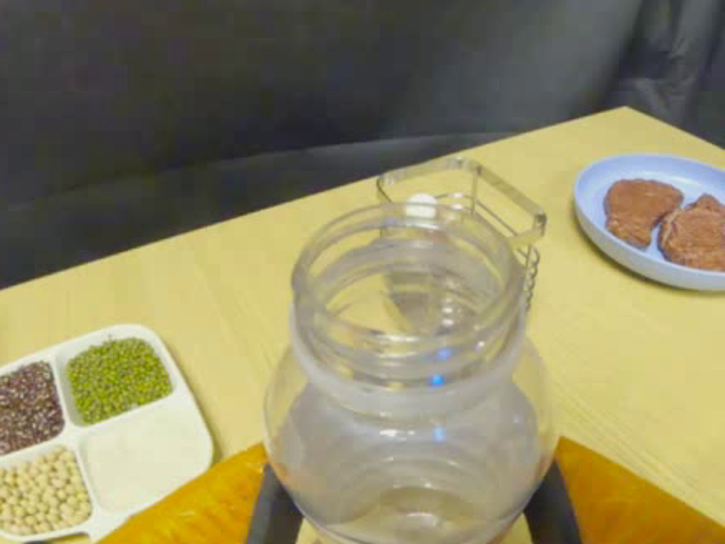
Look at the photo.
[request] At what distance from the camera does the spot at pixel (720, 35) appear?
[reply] 82.2 cm
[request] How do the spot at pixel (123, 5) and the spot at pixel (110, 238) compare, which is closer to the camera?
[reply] the spot at pixel (123, 5)
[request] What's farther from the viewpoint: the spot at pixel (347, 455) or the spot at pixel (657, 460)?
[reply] the spot at pixel (657, 460)
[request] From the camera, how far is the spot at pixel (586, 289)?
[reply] 36.7 cm
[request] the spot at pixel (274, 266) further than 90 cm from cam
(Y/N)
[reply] N
